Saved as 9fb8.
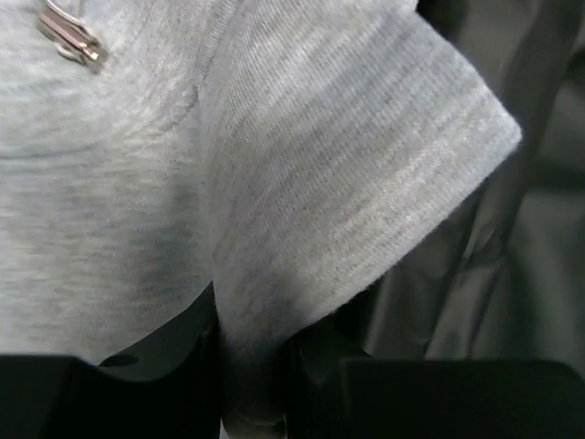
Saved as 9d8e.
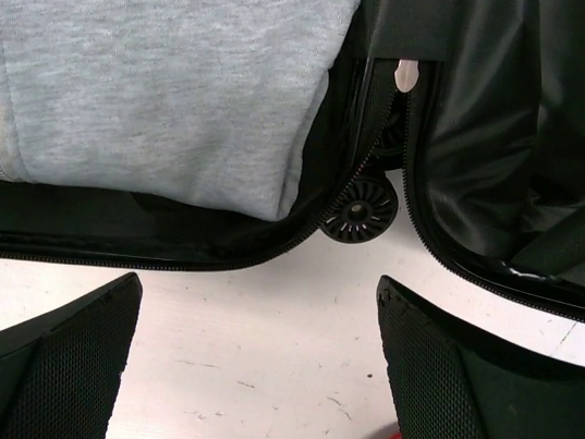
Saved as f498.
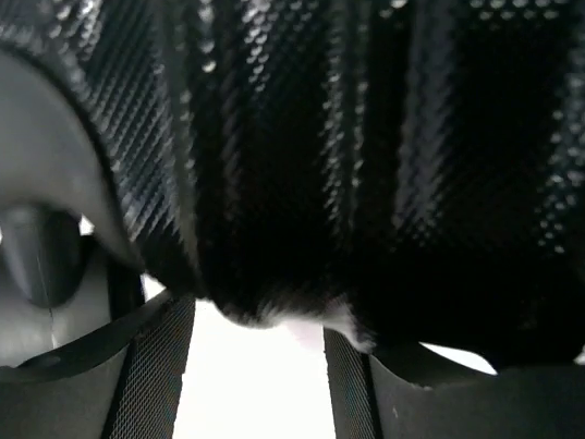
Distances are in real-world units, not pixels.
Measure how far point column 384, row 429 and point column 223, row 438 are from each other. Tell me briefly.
Estimated: 325 millimetres.

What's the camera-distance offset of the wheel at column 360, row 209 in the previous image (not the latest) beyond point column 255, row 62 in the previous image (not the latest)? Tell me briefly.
Around 73 millimetres deeper.

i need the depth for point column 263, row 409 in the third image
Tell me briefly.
Looks like 323 millimetres.

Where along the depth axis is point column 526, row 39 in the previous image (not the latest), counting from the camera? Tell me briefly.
It's roughly 190 millimetres from the lens.

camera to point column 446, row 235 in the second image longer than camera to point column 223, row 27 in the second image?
Yes.

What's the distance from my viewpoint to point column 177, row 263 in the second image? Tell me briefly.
197 millimetres from the camera.

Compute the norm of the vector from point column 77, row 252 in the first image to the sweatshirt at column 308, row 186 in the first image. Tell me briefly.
Roughly 95 millimetres in a straight line.

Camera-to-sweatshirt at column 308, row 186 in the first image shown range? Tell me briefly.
Roughly 102 millimetres.

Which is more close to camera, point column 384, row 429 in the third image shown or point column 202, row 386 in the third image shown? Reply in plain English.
Point column 384, row 429 in the third image shown, it seems.

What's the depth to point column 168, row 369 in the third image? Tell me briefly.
Maybe 107 millimetres.

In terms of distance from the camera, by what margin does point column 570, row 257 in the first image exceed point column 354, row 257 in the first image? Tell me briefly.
About 135 millimetres further away.

